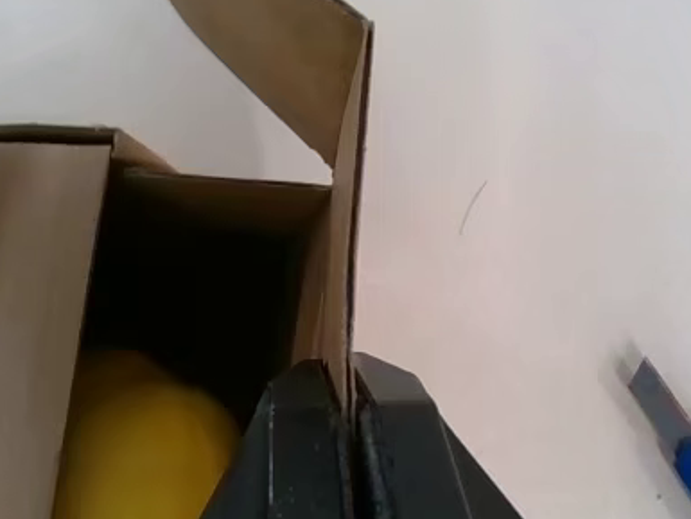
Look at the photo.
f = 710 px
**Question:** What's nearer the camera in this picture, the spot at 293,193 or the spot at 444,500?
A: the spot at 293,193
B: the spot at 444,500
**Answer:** B

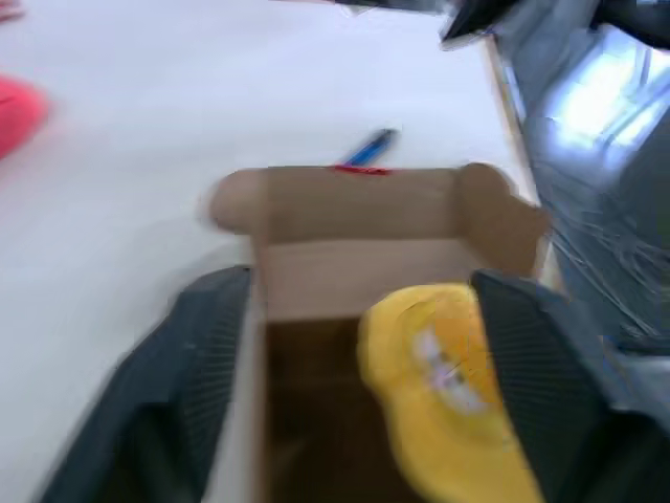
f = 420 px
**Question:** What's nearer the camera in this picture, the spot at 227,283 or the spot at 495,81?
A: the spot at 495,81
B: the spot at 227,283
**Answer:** B

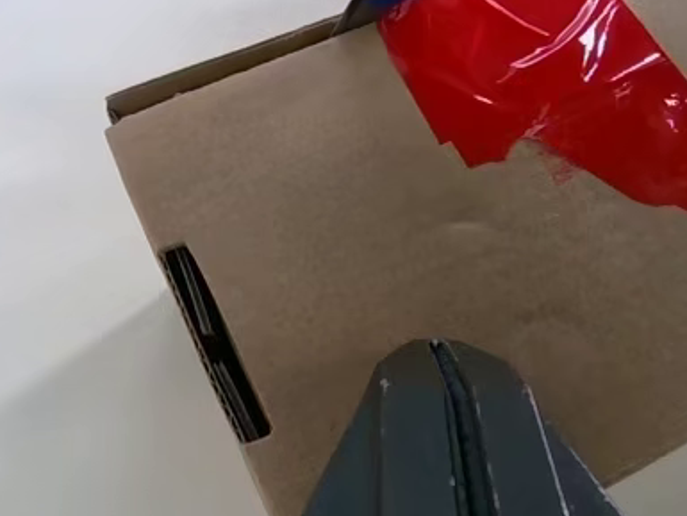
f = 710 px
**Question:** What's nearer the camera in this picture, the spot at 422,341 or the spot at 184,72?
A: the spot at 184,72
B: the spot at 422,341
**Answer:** B

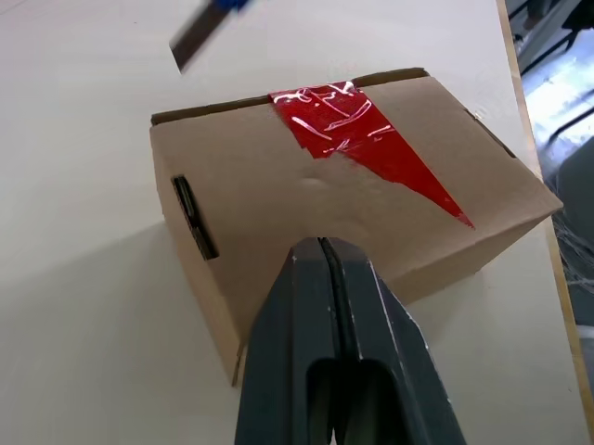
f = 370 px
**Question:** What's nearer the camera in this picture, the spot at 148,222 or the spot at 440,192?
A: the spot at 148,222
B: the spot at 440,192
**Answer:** B

